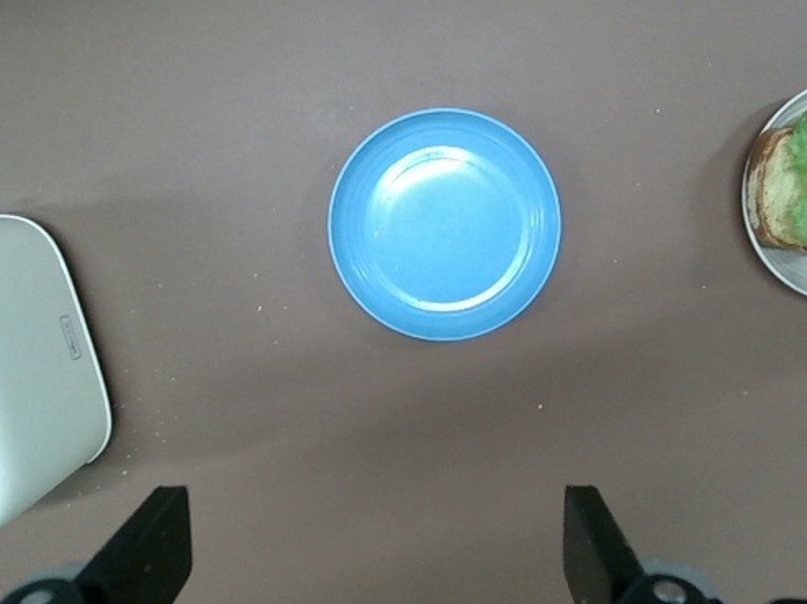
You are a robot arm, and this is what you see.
To line up with the blue plate at 444,203, the gripper should sidestep right.
The answer for where the blue plate at 444,203 is vertically in the image relative to the toaster is up.
direction to move the toaster to reach the blue plate at 444,203, left or right: right
